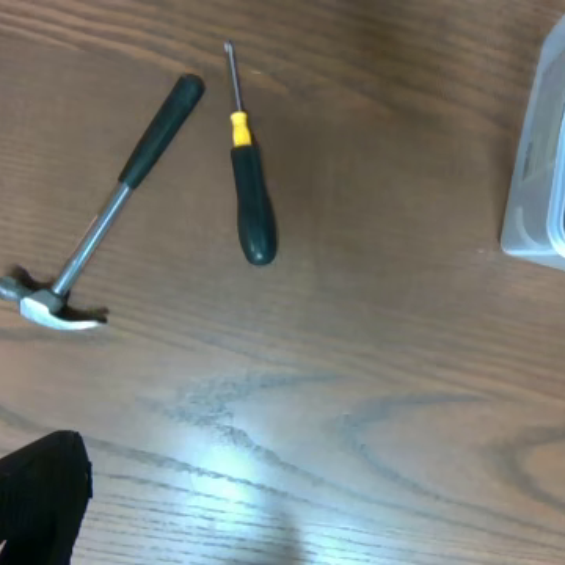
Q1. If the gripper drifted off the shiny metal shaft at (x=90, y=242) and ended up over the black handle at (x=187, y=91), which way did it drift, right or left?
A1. right

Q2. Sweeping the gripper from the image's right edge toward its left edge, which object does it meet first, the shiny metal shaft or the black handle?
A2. the black handle

